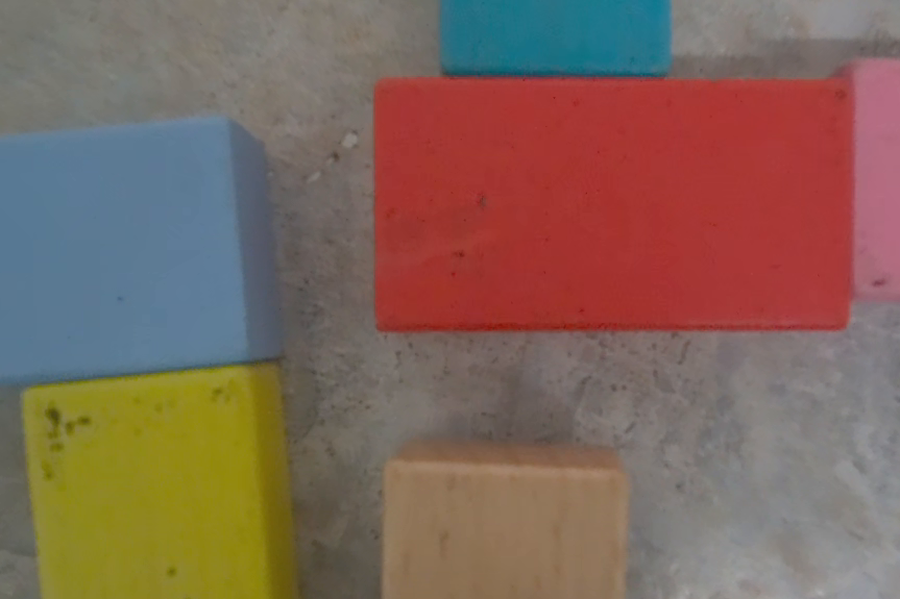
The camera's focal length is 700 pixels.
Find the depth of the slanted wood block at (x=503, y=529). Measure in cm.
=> It's about 7.9 cm away.
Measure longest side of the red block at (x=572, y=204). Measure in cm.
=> Approximately 5.7 cm.
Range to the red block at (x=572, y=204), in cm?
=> Around 8.3 cm.
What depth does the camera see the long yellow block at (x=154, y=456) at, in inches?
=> 3.3 in, roughly.
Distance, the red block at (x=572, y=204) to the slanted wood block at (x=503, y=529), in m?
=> Estimated: 0.036 m.
